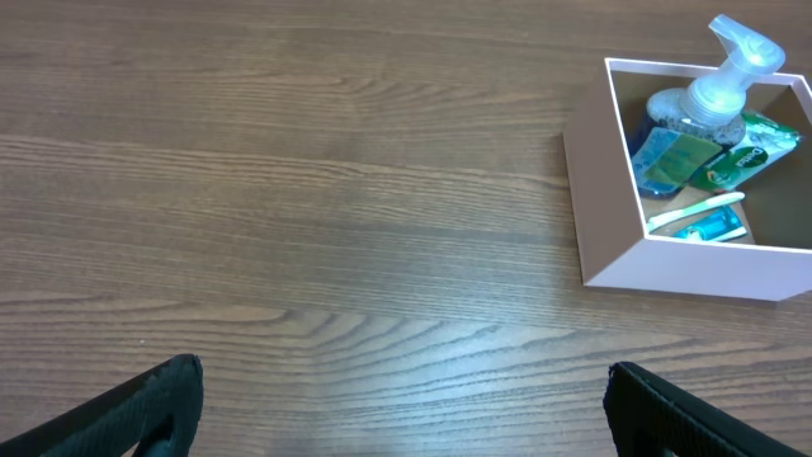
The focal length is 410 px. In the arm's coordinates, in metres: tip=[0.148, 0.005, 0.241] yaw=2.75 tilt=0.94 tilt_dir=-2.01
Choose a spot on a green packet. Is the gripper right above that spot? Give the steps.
Green packet: pixel (770, 140)
Going straight down, the gripper lands at: (382, 424)
Gap right in the image ≈ 0.333 m
Gap up in the image ≈ 0.225 m
Image right, in the arm's axes = (cos(yaw), sin(yaw)) = (cos(2.75), sin(2.75)) = (-0.924, 0.382)
Image up, in the arm's axes = (-sin(yaw), cos(yaw)) = (-0.382, -0.924)
Move = gap right * image right + gap up * image up = 0.333 * (-0.924, 0.382) + 0.225 * (-0.382, -0.924) = (-0.394, -0.081) m
New position = tip + move = (0.148, 0.005) + (-0.394, -0.081) = (-0.246, -0.076) m
Distance to move = sqrt((-0.394)^2 + (-0.081)^2) = 0.402 m
Lined up (within 0.02 m)? 0.402 >= 0.02, so no
